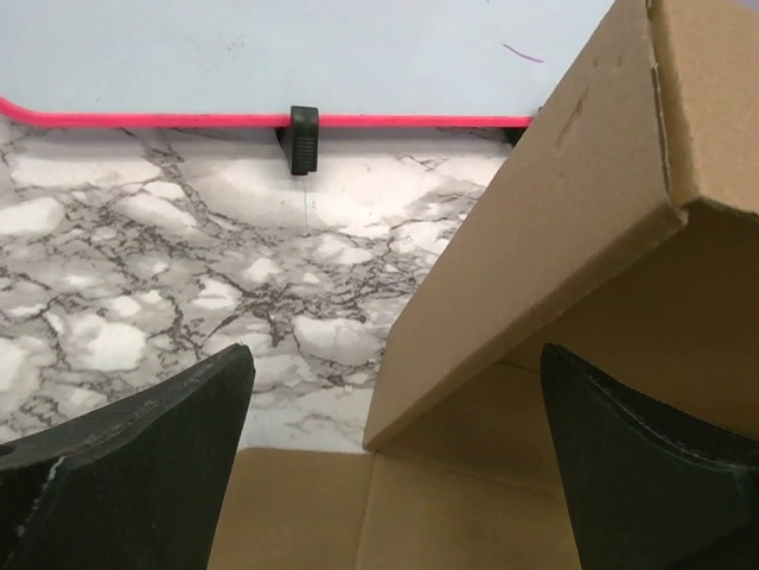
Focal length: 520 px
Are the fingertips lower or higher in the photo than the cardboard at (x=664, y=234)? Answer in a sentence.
The fingertips are lower in the photo.
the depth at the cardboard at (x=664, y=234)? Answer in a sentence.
The camera is 72 millimeters from the cardboard at (x=664, y=234).
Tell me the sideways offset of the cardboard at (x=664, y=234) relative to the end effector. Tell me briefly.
41 millimeters right, roughly.
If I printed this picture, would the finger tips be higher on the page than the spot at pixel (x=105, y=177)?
No.
